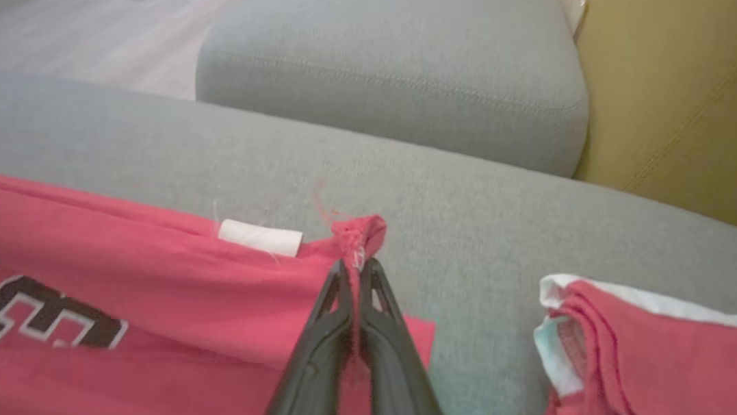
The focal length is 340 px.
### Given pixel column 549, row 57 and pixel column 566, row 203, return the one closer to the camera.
pixel column 566, row 203

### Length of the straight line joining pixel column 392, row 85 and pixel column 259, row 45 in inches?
7.3 in

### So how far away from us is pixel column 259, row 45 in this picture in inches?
18.2 in

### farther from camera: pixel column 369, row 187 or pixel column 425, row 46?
pixel column 425, row 46

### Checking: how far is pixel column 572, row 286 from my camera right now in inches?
5.6 in

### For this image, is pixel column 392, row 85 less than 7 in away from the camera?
no

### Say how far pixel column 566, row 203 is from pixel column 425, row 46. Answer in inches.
11.6 in

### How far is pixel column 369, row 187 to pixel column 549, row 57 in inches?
15.3 in

